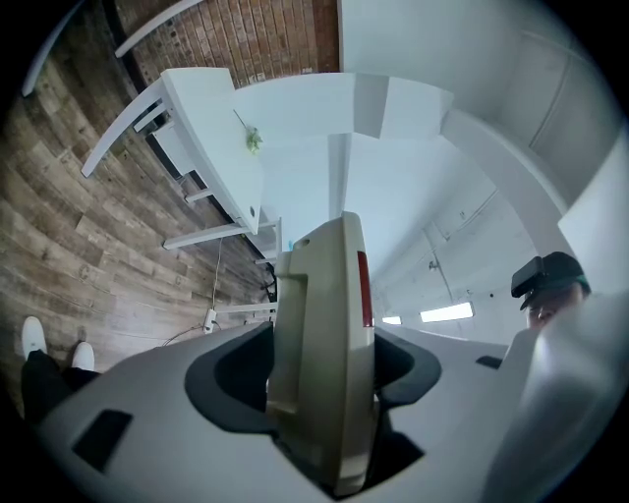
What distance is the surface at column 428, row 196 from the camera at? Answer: ~1487 millimeters
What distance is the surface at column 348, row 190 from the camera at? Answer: ~1337 millimeters
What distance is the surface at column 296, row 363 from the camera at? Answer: ~88 millimeters
